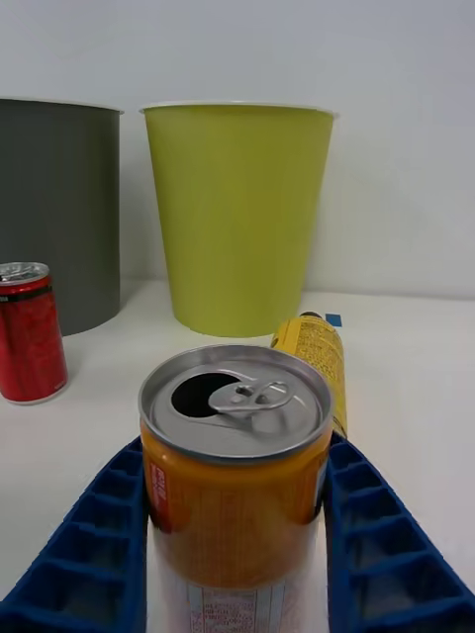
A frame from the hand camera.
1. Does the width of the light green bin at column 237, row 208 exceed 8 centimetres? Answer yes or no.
yes
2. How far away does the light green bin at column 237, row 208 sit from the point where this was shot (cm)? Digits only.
36.4
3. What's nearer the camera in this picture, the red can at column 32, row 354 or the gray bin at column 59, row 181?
red can
